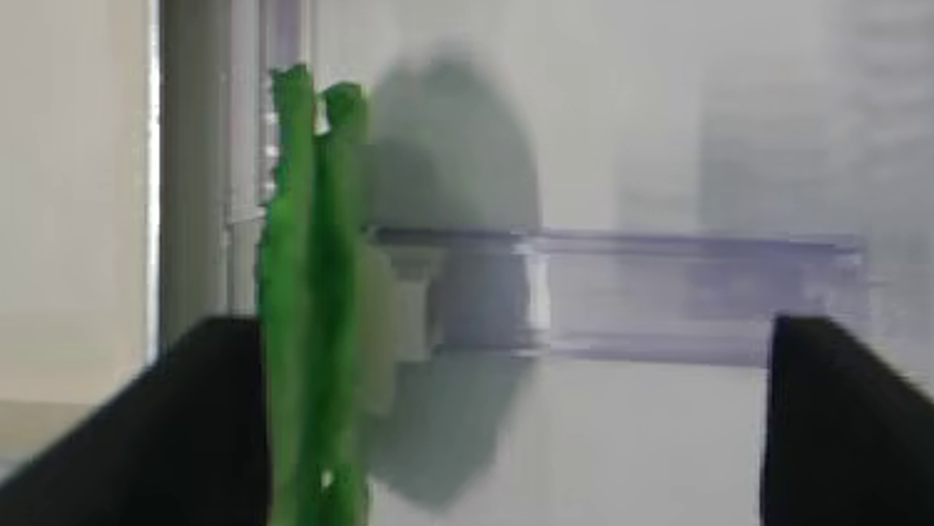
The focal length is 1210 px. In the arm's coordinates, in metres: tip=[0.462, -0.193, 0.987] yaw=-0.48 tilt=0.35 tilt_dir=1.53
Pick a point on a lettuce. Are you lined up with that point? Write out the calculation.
Lettuce: pixel (312, 332)
Spot straight below the gripper: (626, 191)
Offset right in the image ≈ -0.056 m
Offset up in the image ≈ -0.019 m
Image right, in the arm's axes = (cos(yaw), sin(yaw)) = (cos(-0.48), sin(-0.48)) = (0.887, -0.462)
Image up, in the arm's axes = (-sin(yaw), cos(yaw)) = (0.462, 0.887)
Move = offset right × image right + offset up × image up = -0.056 × (0.887, -0.462) + (-0.019) × (0.462, 0.887) = (-0.058, 0.009) m
Target = tip + move = (0.462, -0.193) + (-0.058, 0.009) = (0.404, -0.184) m
Length of the move = √((-0.058)² + 0.009²) = 0.059 m
Lined up (within 0.02 m)? 0.059 ≥ 0.02, so no
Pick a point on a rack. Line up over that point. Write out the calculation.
Rack: pixel (623, 292)
Spot straight below the gripper: (626, 191)
Offset right in the image ≈ 0.000 m
Offset up in the image ≈ -0.027 m
Image right, in the arm's axes = (cos(yaw), sin(yaw)) = (cos(-0.48), sin(-0.48)) = (0.887, -0.462)
Image up, in the arm's axes = (-sin(yaw), cos(yaw)) = (0.462, 0.887)
Move = offset right × image right + offset up × image up = 0.000 × (0.887, -0.462) + (-0.027) × (0.462, 0.887) = (-0.012, -0.024) m
Target = tip + move = (0.462, -0.193) + (-0.012, -0.024) = (0.450, -0.217) m
Length of the move = √((-0.012)² + (-0.024)²) = 0.027 m
Lined up before the move (within 0.02 m)? 0.027 ≥ 0.02, so no
